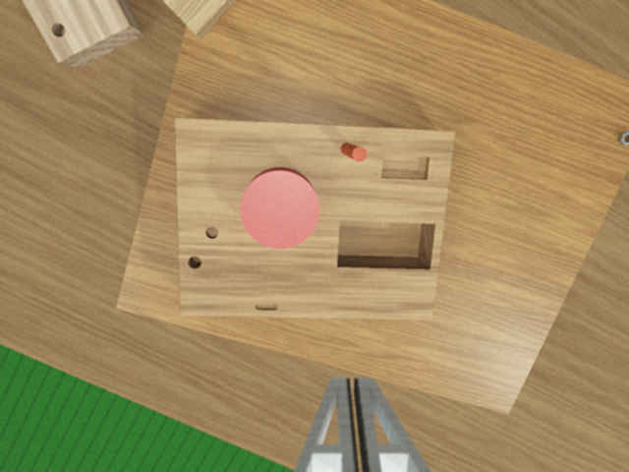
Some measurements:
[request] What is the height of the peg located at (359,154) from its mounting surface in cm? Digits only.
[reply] 5.9
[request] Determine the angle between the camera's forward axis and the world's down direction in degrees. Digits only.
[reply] 15
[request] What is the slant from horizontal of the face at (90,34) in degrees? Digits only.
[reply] 0
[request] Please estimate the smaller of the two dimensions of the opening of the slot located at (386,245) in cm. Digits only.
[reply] 3.7
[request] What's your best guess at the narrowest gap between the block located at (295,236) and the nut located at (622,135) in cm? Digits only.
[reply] 15.3
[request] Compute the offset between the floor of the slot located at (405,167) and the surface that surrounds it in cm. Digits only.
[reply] 0.7
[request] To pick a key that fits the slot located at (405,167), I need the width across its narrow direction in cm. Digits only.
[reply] 1.7
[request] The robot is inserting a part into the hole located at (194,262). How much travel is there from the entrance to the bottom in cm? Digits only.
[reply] 1.7
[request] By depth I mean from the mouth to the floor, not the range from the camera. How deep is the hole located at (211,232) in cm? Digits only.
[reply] 0.8
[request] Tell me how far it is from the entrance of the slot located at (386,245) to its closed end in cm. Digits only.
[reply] 3.4
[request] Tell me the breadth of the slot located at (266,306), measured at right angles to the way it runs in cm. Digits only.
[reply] 0.6
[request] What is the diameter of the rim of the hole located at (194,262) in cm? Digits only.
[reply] 1.0
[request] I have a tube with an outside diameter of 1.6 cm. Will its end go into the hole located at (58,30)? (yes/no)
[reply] No
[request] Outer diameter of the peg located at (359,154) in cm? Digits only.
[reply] 0.9
